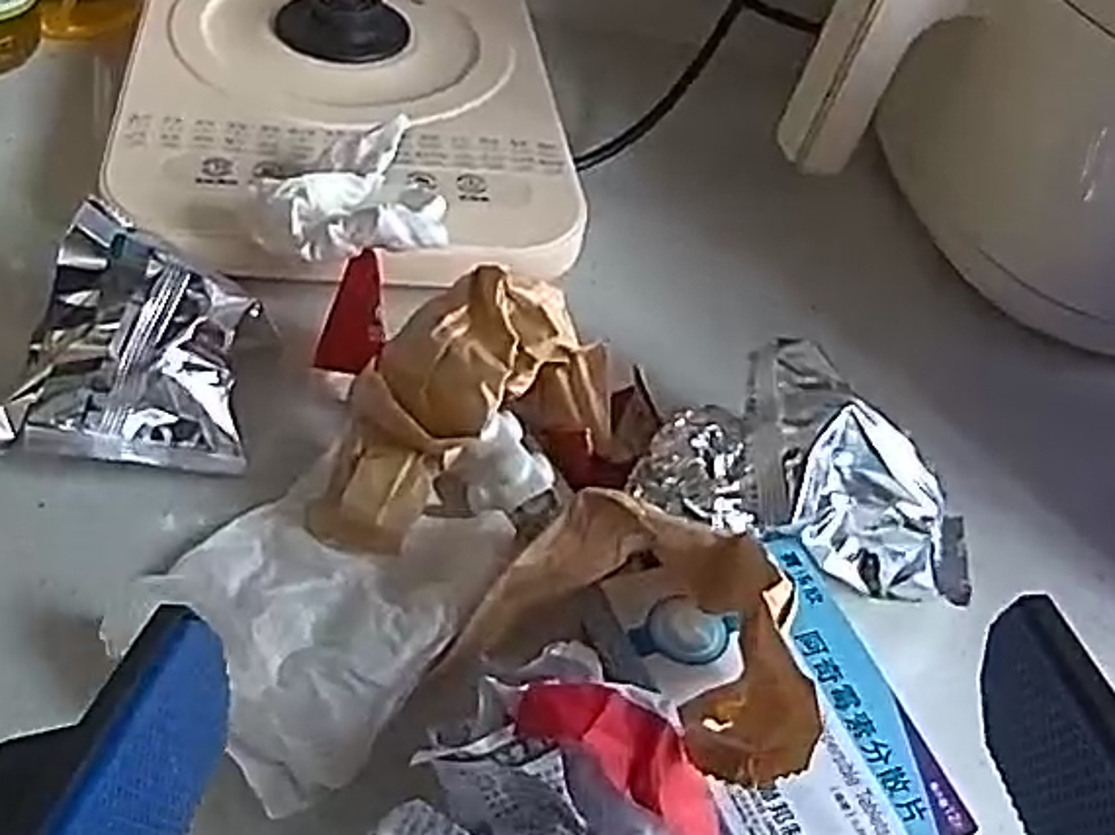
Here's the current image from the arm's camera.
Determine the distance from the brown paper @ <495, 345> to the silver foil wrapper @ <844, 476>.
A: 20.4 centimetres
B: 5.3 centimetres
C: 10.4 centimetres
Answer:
C: 10.4 centimetres
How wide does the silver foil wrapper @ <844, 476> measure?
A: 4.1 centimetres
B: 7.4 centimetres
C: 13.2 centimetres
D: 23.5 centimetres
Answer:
A: 4.1 centimetres
